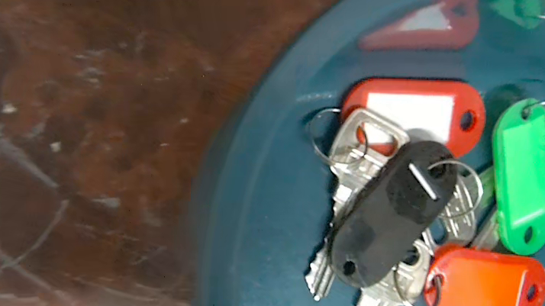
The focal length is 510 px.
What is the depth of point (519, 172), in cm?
16.2
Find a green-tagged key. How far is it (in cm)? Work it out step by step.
Position in the image: (524, 137)
Edge pixels: (520, 101), (528, 254)
Size in pixels = sqrt((528 - 520)**2 + (254 - 101)**2) = 153 px
True size ~ 4.7 cm
Distance from the camera = focal length * true size / size in pixels = 510 * 4.7 / 153 = 15.7 cm
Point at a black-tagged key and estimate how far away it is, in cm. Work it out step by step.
Position in the image: (401, 201)
Edge pixels: (341, 277), (444, 146)
Size in pixels = sqrt((444 - 341)**2 + (277 - 146)**2) = 167 px
True size ~ 4.9 cm
Distance from the camera = focal length * true size / size in pixels = 510 * 4.9 / 167 = 15.0 cm
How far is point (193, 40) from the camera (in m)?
0.149
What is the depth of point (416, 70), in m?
0.156
